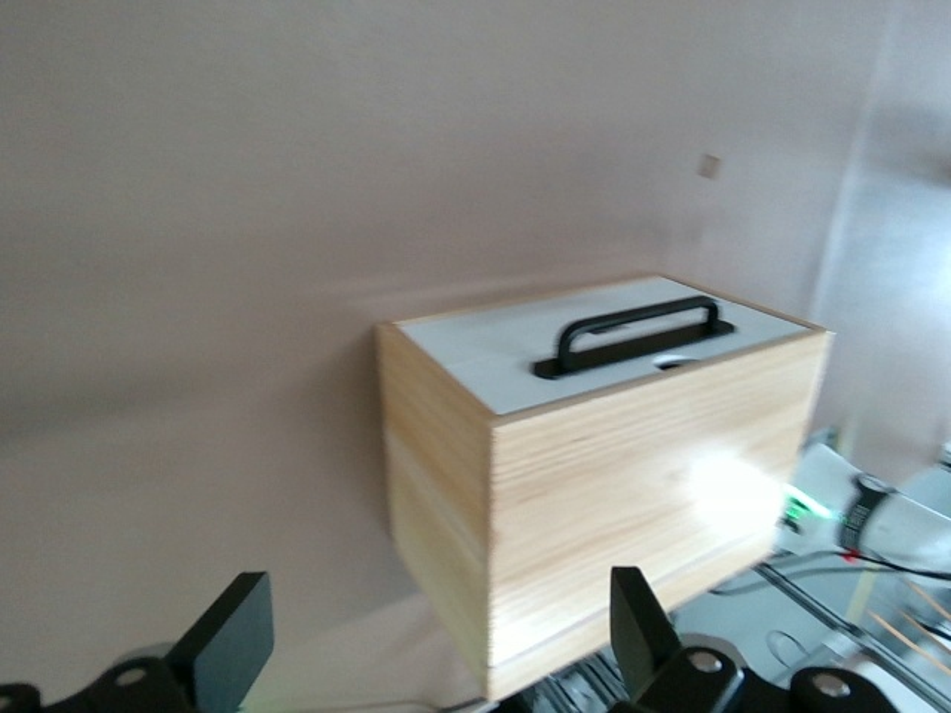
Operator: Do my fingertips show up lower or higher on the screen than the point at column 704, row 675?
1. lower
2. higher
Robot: 2. higher
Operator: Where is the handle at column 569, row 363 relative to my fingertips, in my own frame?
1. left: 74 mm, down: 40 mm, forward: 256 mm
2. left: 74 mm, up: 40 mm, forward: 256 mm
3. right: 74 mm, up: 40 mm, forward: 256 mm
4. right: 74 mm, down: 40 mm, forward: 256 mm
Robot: 3. right: 74 mm, up: 40 mm, forward: 256 mm
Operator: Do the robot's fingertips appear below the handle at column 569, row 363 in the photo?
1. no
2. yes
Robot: 2. yes
